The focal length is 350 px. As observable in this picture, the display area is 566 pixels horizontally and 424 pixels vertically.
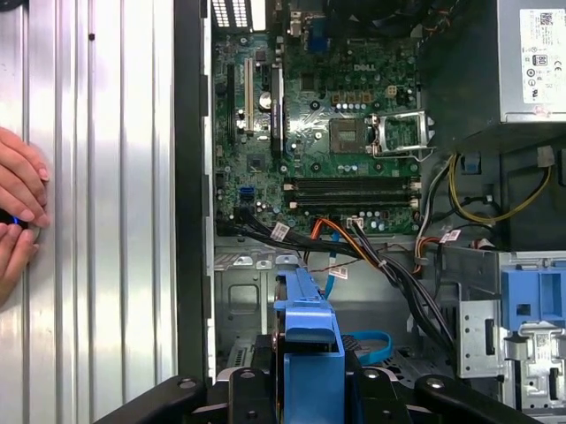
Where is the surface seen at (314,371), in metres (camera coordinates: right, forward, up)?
(0.011, 0.119, -0.053)

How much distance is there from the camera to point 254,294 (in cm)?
43.1

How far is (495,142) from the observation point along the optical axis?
0.36 m

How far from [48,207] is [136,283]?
14.5 centimetres

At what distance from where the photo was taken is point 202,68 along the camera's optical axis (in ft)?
0.87

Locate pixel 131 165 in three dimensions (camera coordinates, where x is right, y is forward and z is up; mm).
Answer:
(-186, 434, 64)

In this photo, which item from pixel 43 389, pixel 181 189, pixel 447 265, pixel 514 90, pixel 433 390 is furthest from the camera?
pixel 43 389

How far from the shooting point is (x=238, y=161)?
419mm

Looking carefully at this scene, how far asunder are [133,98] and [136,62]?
0.153 ft

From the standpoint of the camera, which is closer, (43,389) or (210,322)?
(210,322)

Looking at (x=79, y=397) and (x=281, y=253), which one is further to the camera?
(x=79, y=397)

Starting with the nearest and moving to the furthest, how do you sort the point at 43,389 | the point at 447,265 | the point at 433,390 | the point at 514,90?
the point at 433,390 → the point at 514,90 → the point at 447,265 → the point at 43,389

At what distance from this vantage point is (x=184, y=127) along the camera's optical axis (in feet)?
0.85

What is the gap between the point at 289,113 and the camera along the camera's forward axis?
424mm

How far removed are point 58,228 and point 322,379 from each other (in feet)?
1.40

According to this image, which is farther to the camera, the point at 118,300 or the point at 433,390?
the point at 118,300

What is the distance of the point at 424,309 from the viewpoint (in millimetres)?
343

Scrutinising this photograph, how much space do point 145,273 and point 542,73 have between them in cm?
44.9

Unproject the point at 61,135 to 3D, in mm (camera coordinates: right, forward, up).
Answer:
(-274, 432, 102)

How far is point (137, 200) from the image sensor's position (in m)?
0.43

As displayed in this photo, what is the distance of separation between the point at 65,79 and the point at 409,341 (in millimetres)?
540

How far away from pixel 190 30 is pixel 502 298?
31.9 centimetres

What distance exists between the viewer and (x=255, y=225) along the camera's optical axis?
14.33 inches
